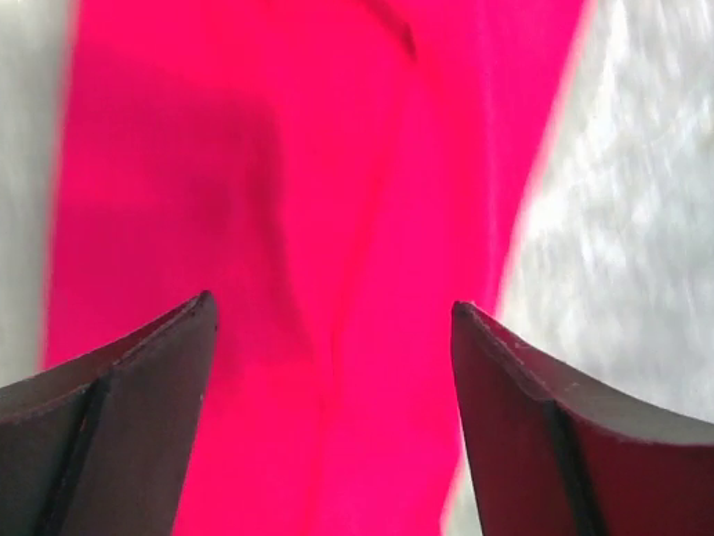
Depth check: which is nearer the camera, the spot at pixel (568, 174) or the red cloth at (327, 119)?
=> The red cloth at (327, 119)
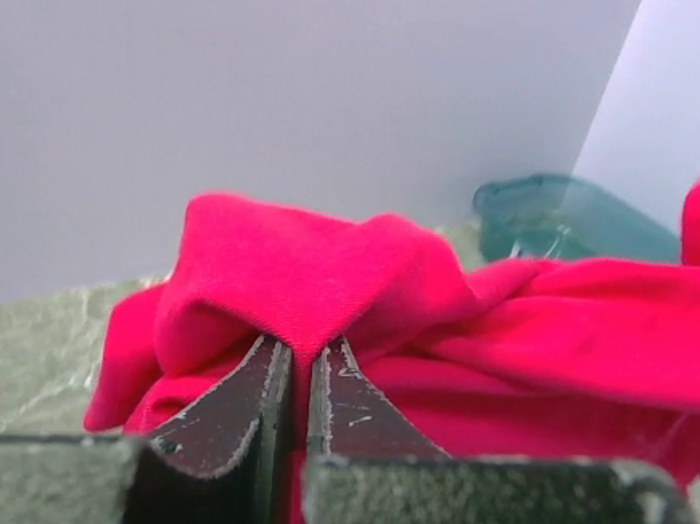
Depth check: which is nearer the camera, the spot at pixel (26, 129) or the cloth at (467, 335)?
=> The cloth at (467, 335)
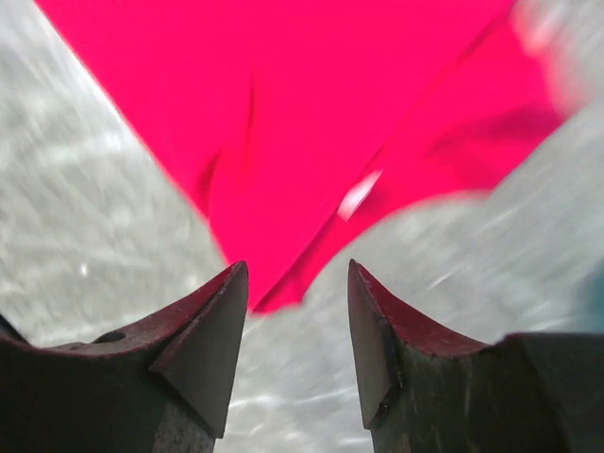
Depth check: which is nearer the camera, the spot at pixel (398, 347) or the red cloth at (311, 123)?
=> The spot at pixel (398, 347)
